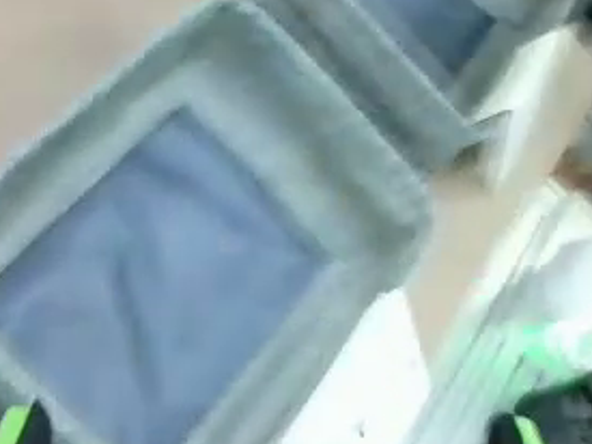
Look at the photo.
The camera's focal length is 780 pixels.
Depth check: is the point at (476, 184) in front of the point at (252, 438) from the camera's point of view? Yes or no?
No.
Estimate depth: the point at (201, 393). Roughly is fine.
49 cm.
I wonder if the point at (280, 348) is further away from the camera than the point at (26, 354). Yes or no?
Yes.
What's the distance to the point at (192, 425) from the camera position? Roughly is fine.
48 cm.
the depth at the point at (248, 369)? Roughly is fine.
51 cm.
